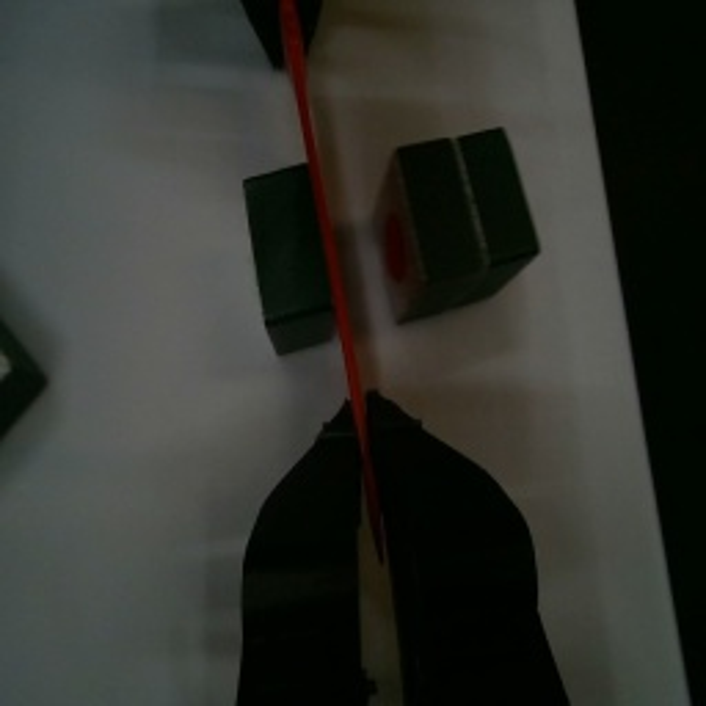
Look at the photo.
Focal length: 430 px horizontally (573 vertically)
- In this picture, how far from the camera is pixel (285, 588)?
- ~0.071m
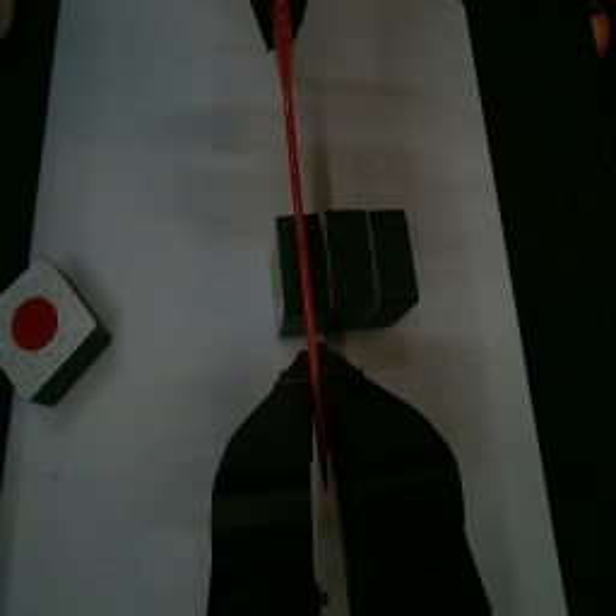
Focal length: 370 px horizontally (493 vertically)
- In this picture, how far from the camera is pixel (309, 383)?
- ~0.113m
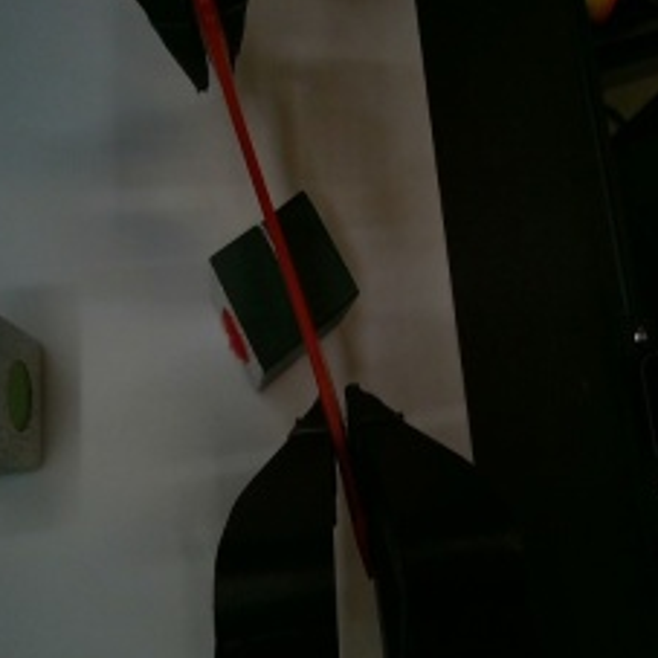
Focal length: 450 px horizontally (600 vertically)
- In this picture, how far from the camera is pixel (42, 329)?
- ~0.164m
